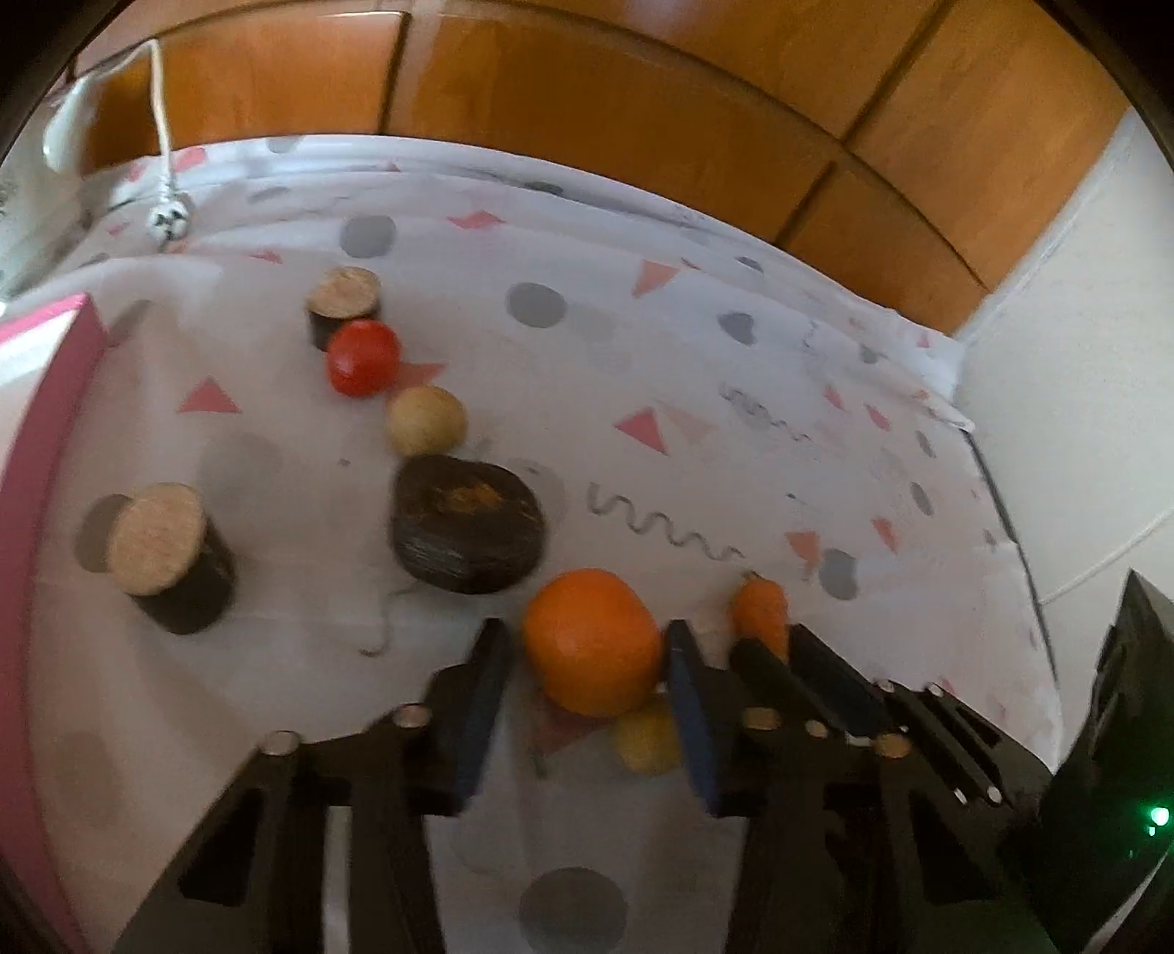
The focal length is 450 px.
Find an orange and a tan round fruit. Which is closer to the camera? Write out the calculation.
Orange: pixel (591, 641), depth: about 10.6 cm
Tan round fruit: pixel (426, 420), depth: about 13.7 cm
Depths: 10.6 < 13.7
Answer: orange
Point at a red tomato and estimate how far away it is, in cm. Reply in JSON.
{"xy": [364, 358], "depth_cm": 14.0}
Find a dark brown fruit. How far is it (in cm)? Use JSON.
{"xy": [467, 522], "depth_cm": 11.7}
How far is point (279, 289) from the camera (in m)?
0.156
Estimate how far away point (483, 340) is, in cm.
18.9
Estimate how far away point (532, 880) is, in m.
0.091
